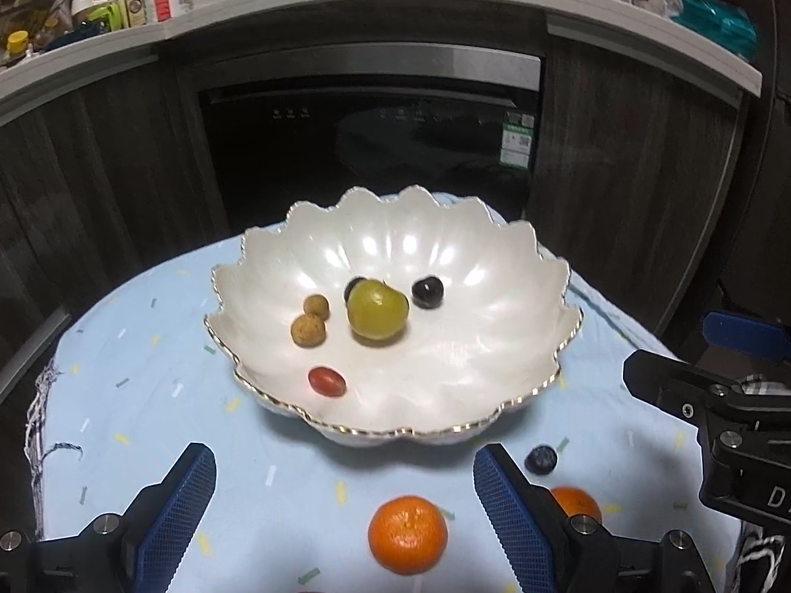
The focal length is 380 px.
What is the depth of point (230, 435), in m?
0.262
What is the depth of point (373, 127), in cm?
51.1
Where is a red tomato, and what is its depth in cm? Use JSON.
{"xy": [328, 382], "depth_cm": 26.6}
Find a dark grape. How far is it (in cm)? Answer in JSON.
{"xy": [427, 292], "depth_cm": 31.6}
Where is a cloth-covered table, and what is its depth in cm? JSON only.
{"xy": [135, 396], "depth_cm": 29.0}
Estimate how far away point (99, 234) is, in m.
0.519
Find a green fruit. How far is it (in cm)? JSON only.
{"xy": [377, 310], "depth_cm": 28.0}
